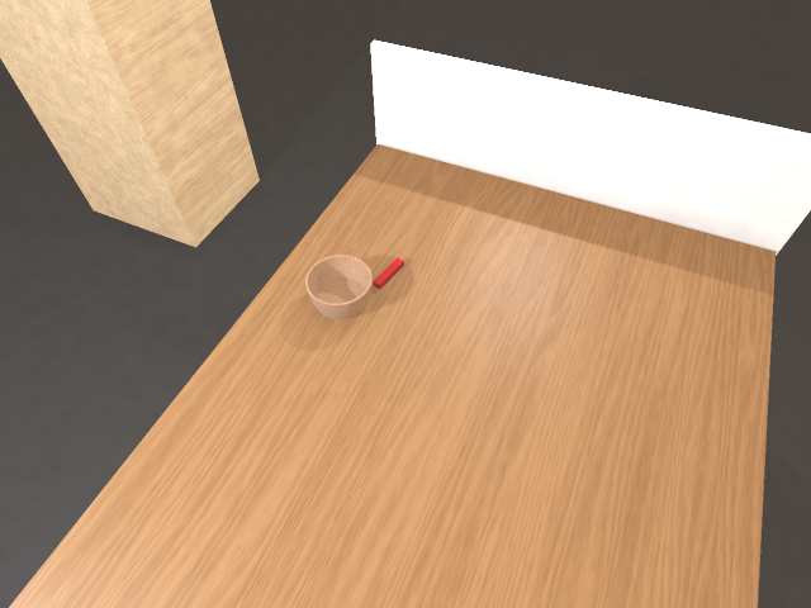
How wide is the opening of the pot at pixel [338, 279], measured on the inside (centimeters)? About 12 cm
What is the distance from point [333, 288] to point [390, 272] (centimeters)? About 12 cm
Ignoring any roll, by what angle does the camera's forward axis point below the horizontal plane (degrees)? About 52 degrees
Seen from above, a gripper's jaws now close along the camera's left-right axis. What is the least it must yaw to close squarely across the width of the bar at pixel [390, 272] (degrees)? About 37 degrees
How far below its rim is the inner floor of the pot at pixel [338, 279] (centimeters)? About 6 cm
